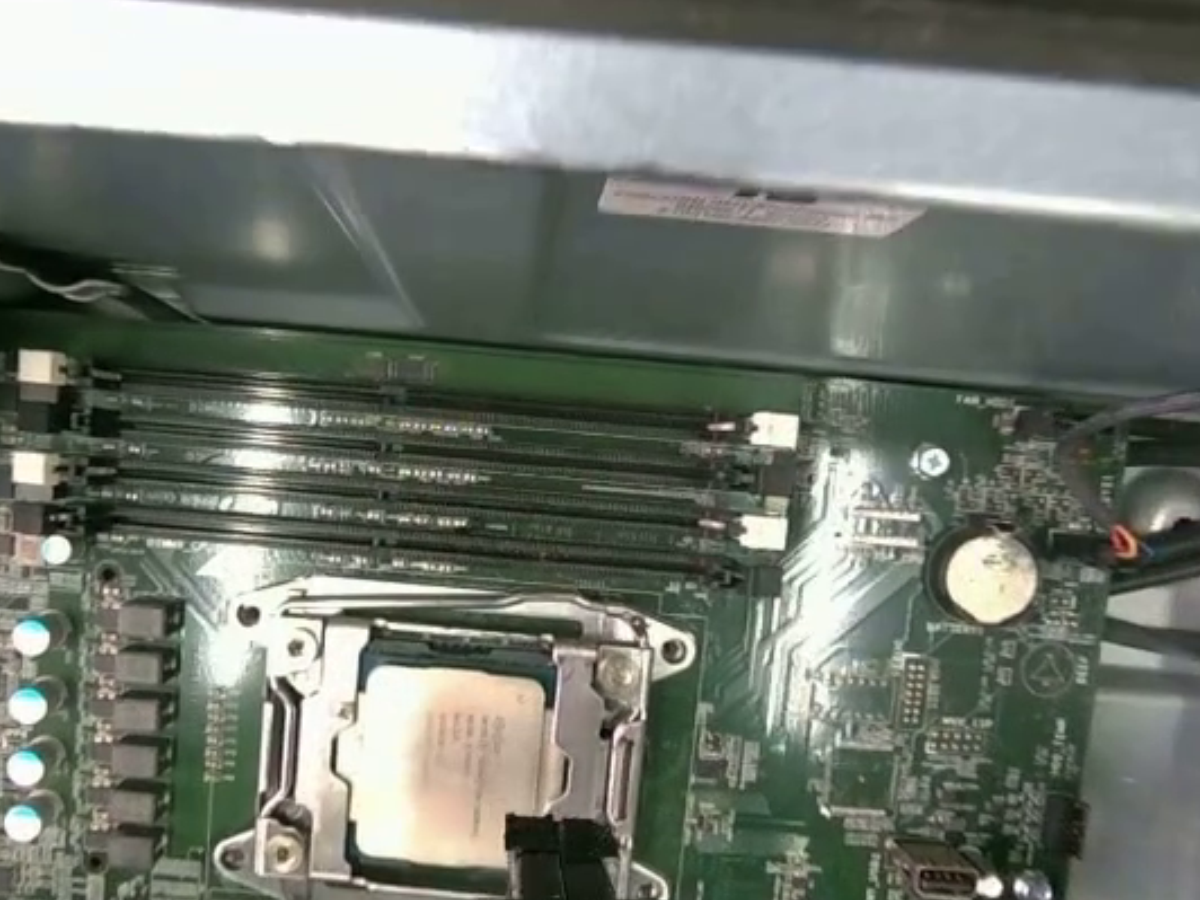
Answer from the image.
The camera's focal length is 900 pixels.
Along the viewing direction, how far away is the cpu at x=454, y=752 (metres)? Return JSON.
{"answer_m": 0.194}
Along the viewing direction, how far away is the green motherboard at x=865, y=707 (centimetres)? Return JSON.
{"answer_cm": 20.2}
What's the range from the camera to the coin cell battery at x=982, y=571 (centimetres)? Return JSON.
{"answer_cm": 19.4}
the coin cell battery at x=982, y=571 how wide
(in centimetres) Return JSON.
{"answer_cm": 2.4}
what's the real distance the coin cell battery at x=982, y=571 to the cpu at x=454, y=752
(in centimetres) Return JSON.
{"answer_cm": 12.2}
